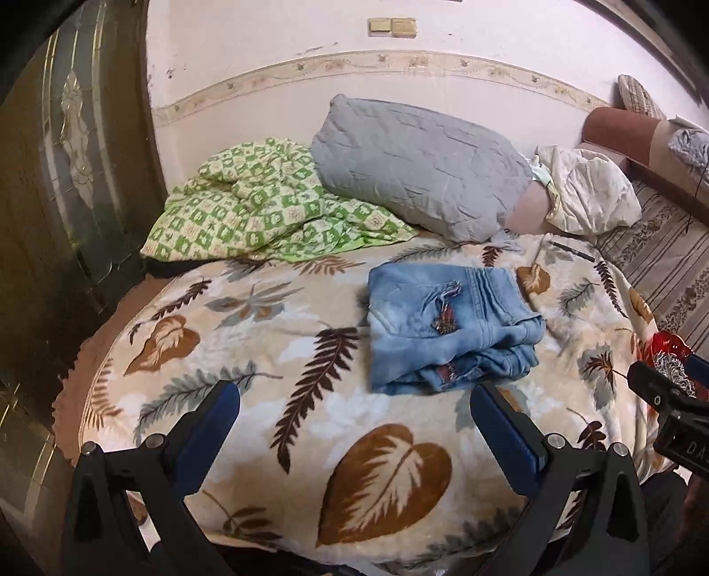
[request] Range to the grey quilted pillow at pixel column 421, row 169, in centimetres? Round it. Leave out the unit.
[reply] 58
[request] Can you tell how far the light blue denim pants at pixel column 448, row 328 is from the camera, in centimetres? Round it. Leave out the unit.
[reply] 31
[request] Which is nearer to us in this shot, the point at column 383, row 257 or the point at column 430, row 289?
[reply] point at column 430, row 289
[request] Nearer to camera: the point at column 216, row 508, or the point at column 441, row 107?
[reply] point at column 216, row 508
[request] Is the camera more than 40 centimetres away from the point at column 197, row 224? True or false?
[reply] True
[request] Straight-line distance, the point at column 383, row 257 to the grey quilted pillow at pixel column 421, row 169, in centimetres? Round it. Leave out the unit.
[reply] 25
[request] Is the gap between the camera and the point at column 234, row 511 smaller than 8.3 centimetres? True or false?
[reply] False
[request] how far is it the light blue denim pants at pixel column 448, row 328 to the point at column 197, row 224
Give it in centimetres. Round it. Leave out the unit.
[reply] 59
